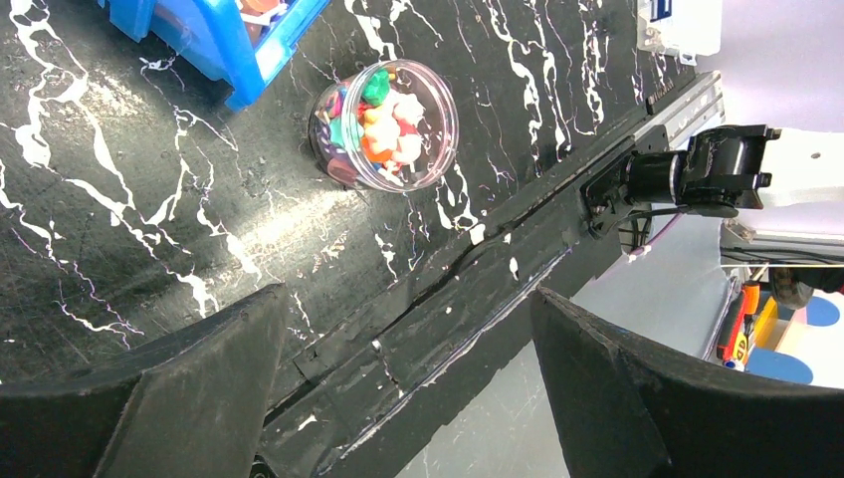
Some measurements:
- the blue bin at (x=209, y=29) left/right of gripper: Left.
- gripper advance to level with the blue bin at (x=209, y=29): 4 inches.
